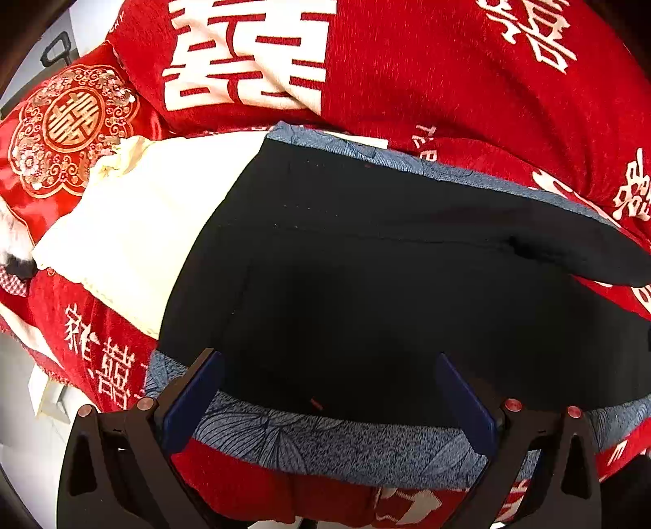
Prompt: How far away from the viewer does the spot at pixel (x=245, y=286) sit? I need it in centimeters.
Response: Its depth is about 17.2 centimeters.

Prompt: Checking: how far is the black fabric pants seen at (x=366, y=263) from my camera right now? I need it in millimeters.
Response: 181 millimeters or so.

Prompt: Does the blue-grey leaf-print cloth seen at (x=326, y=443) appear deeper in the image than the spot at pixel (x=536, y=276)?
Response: No

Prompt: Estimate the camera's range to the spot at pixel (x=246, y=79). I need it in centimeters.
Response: Roughly 31.2 centimeters from the viewpoint.

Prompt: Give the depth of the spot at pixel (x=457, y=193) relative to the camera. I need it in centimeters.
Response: I'd say 25.9 centimeters.

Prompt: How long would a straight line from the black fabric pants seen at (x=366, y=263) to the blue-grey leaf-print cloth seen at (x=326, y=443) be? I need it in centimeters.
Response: Around 12.5 centimeters, point to point.

